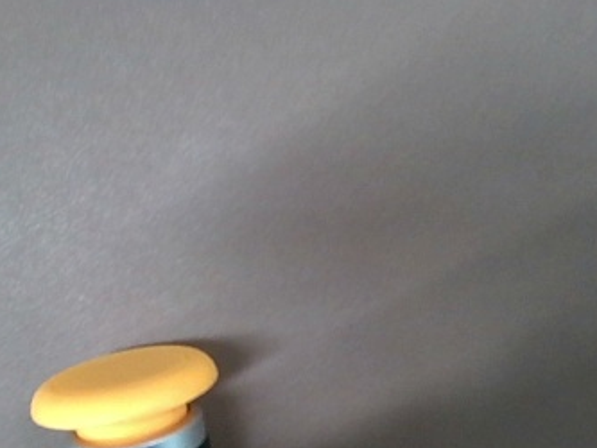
<question>From this vantage point, how far off is the yellow cap seen at (x=126, y=386)?
A. 1.1 inches
B. 5.3 inches
C. 0.5 inches
D. 2.5 inches</question>
<answer>B</answer>
<question>what is distance of the point at (x=569, y=163) to the camera
A. 10.3 inches
B. 5.9 inches
C. 3.4 inches</question>
<answer>B</answer>
<question>what is distance between the yellow cap seen at (x=126, y=386) and the point at (x=92, y=325)
A. 0.5 inches
B. 1.0 inches</question>
<answer>B</answer>
<question>Give an estimate of the distance between the point at (x=588, y=171) and the point at (x=268, y=269).
A. 10.9 inches
B. 2.7 inches
C. 22.0 inches
D. 5.4 inches</question>
<answer>B</answer>
<question>In three-dimensional space, how far apart are the point at (x=556, y=97) and the point at (x=492, y=350)?
A. 1.0 inches
B. 2.1 inches
C. 0.2 inches
D. 0.5 inches</question>
<answer>B</answer>
<question>What is the distance between the point at (x=569, y=163) and the point at (x=257, y=131), measured point to point?
A. 1.6 inches
B. 2.5 inches
C. 1.0 inches
D. 4.0 inches</question>
<answer>B</answer>
